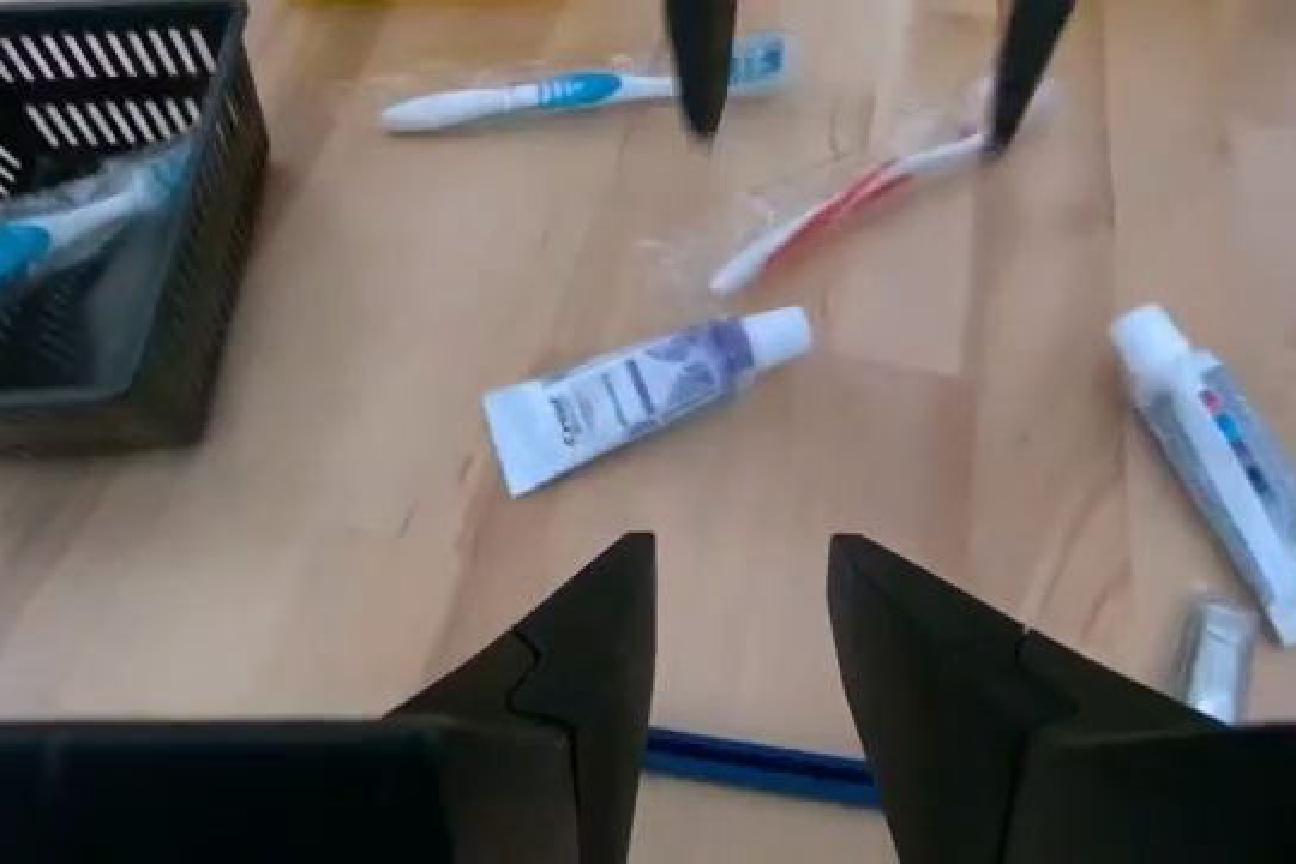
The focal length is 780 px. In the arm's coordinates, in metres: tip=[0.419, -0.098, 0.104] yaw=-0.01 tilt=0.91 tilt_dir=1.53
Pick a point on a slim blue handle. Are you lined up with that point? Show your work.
Slim blue handle: at (747, 769)
Spot straight below the gripper: (704, 728)
Gap right in the image ≈ 0.010 m
Gap up in the image ≈ -0.009 m
Image right, in the arm's axes = (cos(yaw), sin(yaw)) = (cos(-0.01), sin(-0.01)) = (1.000, -0.010)
Image up, in the arm's axes = (-sin(yaw), cos(yaw)) = (0.010, 1.000)
Move = gap right × image right + gap up × image up = 0.010 × (1.000, -0.010) + (-0.009) × (0.010, 1.000) = (0.010, -0.009) m
New position = tip + move = (0.419, -0.098) + (0.010, -0.009) = (0.429, -0.107) m
Length of the move = √(0.010² + (-0.009)²) = 0.013 m
Lined up (within 0.02 m)? 0.013 < 0.02, so yes
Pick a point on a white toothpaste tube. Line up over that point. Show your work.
White toothpaste tube: at (649, 394)
Spot straight below the gripper: (704, 728)
Gap right in the image ≈ -0.016 m
Gap up in the image ≈ 0.090 m
Image right, in the arm's axes = (cos(yaw), sin(yaw)) = (cos(-0.01), sin(-0.01)) = (1.000, -0.010)
Image up, in the arm's axes = (-sin(yaw), cos(yaw)) = (0.010, 1.000)
Move = gap right × image right + gap up × image up = -0.016 × (1.000, -0.010) + 0.090 × (0.010, 1.000) = (-0.015, 0.090) m
New position = tip + move = (0.419, -0.098) + (-0.015, 0.090) = (0.404, -0.008) m
Length of the move = √((-0.015)² + 0.090²) = 0.091 m
Lined up already (within 0.02 m)? 0.091 ≥ 0.02, so no
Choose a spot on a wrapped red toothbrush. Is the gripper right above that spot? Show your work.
Wrapped red toothbrush: at (848, 205)
Spot straight below the gripper: (704, 728)
Gap right in the image ≈ 0.052 m
Gap up in the image ≈ 0.172 m
Image right, in the arm's axes = (cos(yaw), sin(yaw)) = (cos(-0.01), sin(-0.01)) = (1.000, -0.010)
Image up, in the arm's axes = (-sin(yaw), cos(yaw)) = (0.010, 1.000)
Move = gap right × image right + gap up × image up = 0.052 × (1.000, -0.010) + 0.172 × (0.010, 1.000) = (0.054, 0.171) m
New position = tip + move = (0.419, -0.098) + (0.054, 0.171) = (0.473, 0.073) m
Length of the move = √(0.054² + 0.171²) = 0.179 m
Lined up (within 0.02 m)? 0.179 ≥ 0.02, so no
